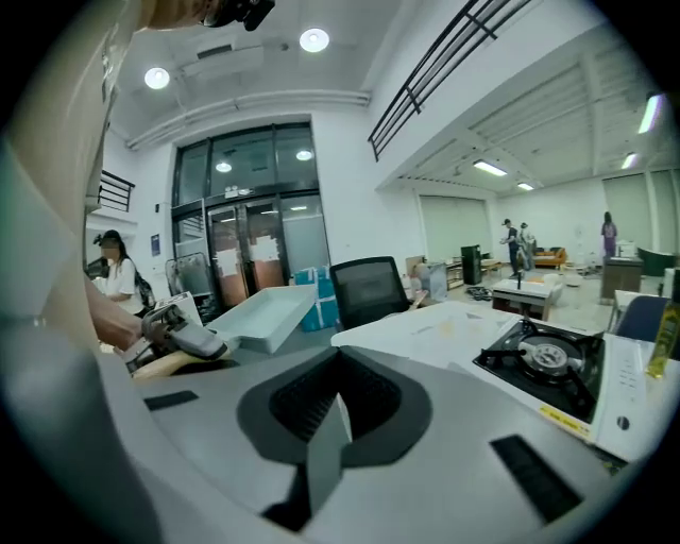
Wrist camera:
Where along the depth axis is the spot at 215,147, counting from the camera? about 278 centimeters
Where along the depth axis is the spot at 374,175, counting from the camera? about 327 centimeters
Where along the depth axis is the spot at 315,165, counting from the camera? about 336 centimeters
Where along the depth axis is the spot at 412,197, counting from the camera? about 356 centimeters
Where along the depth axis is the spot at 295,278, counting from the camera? about 219 centimeters
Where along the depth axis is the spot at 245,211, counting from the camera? about 301 centimeters
